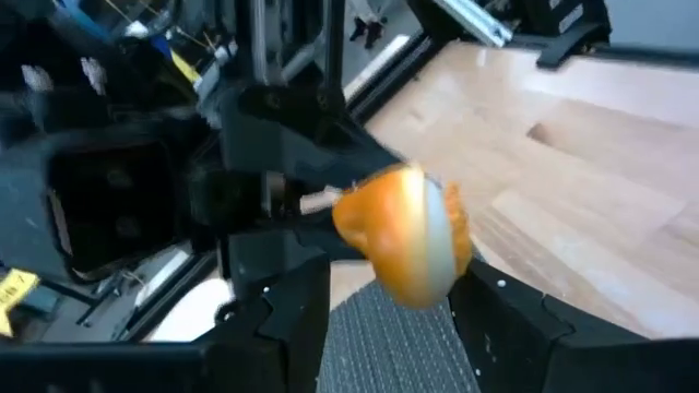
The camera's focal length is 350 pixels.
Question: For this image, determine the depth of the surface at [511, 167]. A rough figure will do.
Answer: approx. 30 cm

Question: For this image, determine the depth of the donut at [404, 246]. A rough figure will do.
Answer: approx. 8 cm

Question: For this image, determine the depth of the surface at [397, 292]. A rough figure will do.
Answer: approx. 8 cm

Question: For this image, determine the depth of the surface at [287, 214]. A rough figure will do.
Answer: approx. 16 cm

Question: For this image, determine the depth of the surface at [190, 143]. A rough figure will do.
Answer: approx. 15 cm

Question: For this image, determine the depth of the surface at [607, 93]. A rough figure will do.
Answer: approx. 28 cm

